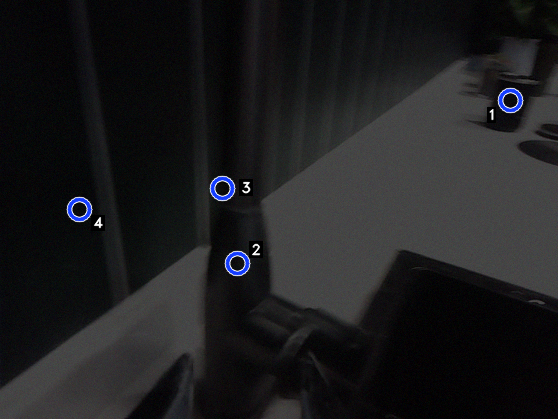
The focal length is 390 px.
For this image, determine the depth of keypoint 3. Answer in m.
Maybe 0.180 metres.

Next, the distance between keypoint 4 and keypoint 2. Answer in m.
Around 0.084 metres, point to point.

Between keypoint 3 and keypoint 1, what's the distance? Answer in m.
Approximately 0.882 metres.

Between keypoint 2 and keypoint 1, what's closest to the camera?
Keypoint 2 is in front.

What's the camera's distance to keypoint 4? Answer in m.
0.197 metres, roughly.

